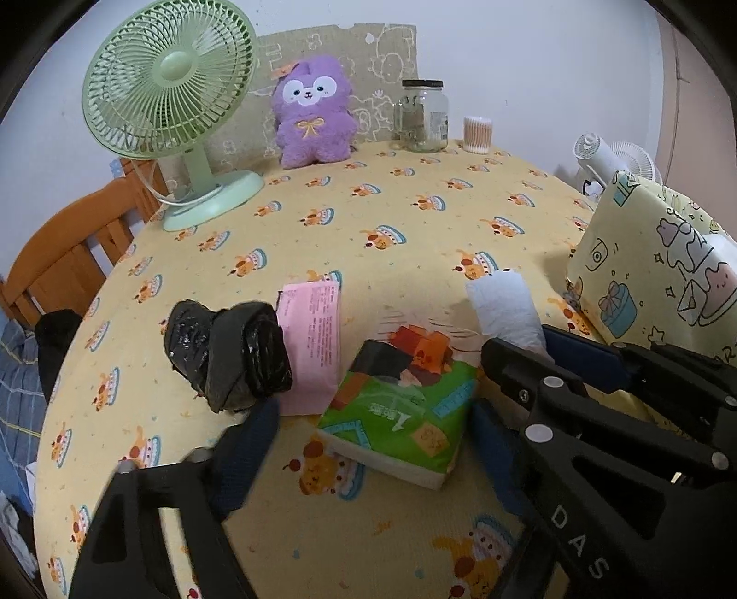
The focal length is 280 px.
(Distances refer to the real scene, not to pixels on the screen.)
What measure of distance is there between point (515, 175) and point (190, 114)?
0.443 metres

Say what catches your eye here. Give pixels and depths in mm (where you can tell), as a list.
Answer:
- cotton swab tub [477, 133]: 416 mm
- pink packet [313, 340]: 151 mm
- green fan [171, 102]
- purple plush [313, 115]: 357 mm
- green tissue pack [405, 410]: 104 mm
- wooden chair [60, 258]

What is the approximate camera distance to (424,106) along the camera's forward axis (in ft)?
1.217

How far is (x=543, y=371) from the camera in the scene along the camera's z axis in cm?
8.4

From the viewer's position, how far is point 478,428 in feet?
0.308

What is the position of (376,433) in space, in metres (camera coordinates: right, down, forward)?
(0.002, 0.041, 0.099)

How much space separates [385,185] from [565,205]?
0.778 feet

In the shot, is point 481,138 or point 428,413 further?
point 481,138

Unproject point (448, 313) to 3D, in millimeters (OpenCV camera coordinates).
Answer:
(47, -6, 170)

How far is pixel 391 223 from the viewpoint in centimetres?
25.0

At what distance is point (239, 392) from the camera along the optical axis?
108 millimetres

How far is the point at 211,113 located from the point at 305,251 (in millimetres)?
226

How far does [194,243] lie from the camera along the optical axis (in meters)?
0.269

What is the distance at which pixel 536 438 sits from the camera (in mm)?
53

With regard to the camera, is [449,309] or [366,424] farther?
[449,309]

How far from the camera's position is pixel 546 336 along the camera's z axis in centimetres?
11.8

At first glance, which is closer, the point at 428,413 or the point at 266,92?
the point at 428,413

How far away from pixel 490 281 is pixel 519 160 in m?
0.455
